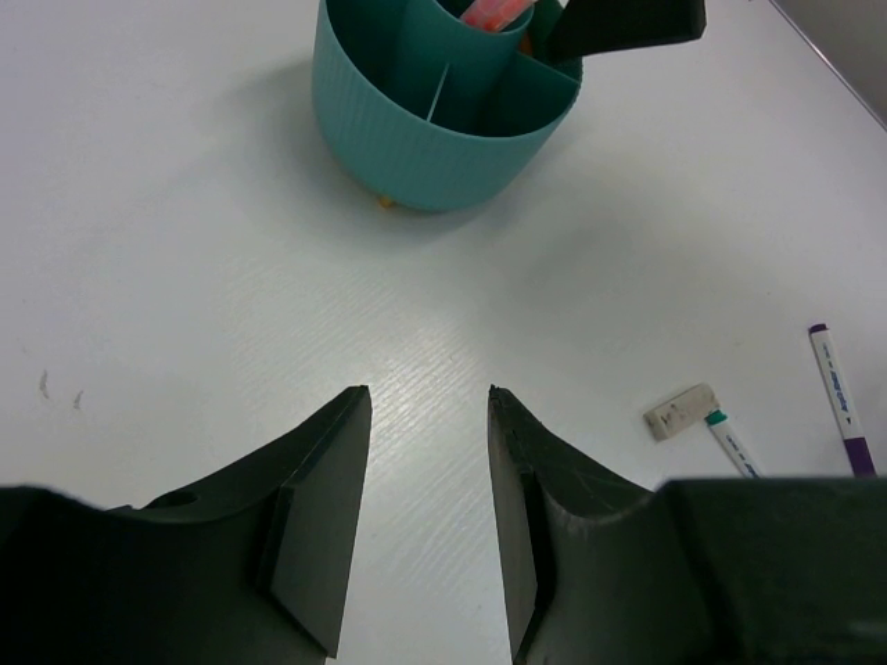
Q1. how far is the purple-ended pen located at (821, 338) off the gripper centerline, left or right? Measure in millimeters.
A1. Around 309mm to the right.

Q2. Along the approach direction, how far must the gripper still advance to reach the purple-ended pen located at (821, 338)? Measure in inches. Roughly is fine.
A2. Estimated 8in.

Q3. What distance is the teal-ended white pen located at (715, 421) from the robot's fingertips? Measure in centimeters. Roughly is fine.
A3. Roughly 30cm.

